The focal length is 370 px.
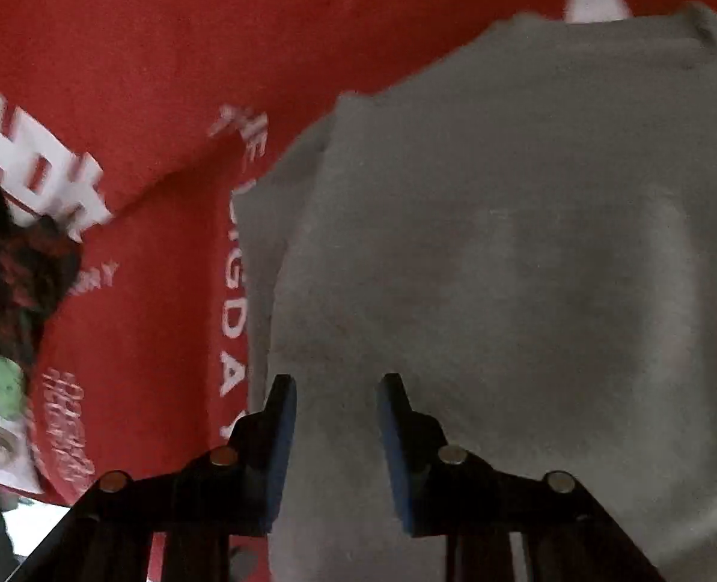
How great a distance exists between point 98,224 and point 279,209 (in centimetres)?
28.8

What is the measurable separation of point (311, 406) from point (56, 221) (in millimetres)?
416

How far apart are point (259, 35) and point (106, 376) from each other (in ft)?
1.17

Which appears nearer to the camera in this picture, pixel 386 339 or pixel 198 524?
pixel 198 524

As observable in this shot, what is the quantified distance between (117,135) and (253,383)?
223 millimetres

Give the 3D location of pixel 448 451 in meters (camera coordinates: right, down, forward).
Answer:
(0.022, 0.039, 0.082)

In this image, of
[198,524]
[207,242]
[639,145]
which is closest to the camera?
[198,524]

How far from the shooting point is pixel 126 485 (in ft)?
0.21

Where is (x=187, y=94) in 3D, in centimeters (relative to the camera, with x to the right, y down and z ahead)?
(-10.9, -12.8, 19.9)

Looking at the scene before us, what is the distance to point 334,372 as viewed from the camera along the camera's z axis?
156mm

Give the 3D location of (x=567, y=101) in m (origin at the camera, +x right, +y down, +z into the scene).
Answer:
(0.095, -0.083, 0.132)

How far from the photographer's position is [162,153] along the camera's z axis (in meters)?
0.24

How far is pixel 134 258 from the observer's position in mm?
308

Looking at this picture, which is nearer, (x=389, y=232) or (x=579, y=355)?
(x=579, y=355)

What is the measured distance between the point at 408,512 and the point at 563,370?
0.250 ft

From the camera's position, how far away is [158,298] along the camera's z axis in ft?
0.94

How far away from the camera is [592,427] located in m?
0.11

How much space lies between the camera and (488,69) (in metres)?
0.15

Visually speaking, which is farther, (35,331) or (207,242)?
(35,331)

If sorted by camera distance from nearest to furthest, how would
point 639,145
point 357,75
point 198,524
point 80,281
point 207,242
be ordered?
point 198,524 → point 639,145 → point 357,75 → point 207,242 → point 80,281

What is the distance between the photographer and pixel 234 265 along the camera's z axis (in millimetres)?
240

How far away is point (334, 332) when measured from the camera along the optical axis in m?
0.16

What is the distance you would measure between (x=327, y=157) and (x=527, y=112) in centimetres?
10.2
